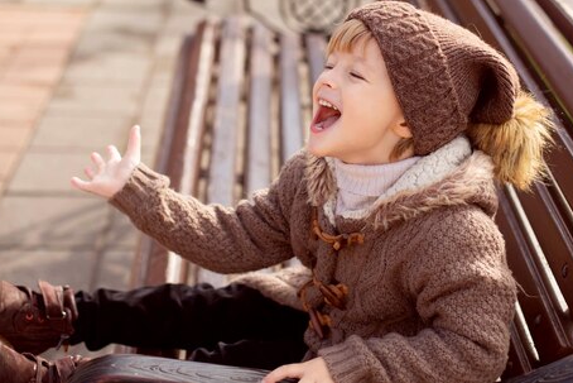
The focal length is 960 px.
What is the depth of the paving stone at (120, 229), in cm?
366.6
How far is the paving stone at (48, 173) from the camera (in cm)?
402.7
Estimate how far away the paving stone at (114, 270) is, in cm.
345.3
